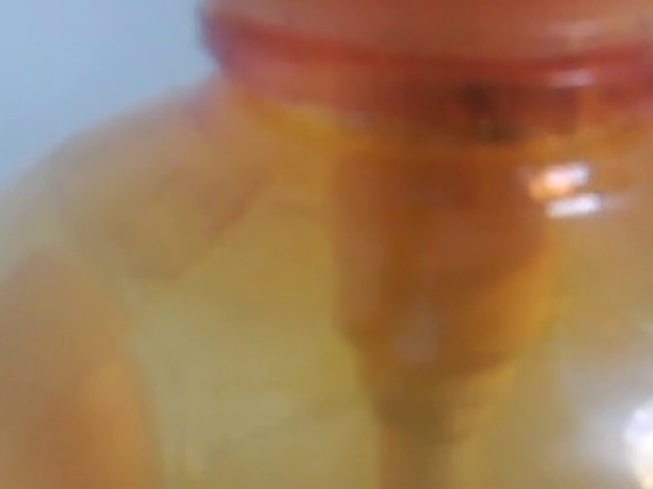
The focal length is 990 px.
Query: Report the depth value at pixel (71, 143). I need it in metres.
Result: I'd estimate 0.40 m.
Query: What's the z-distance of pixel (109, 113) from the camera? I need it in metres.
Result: Its depth is about 0.39 m.
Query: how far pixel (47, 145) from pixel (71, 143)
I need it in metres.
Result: 0.01 m or so.
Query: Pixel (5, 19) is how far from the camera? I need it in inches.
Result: The camera is 15 in from pixel (5, 19).
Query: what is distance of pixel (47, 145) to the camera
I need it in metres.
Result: Estimated at 0.40 m.
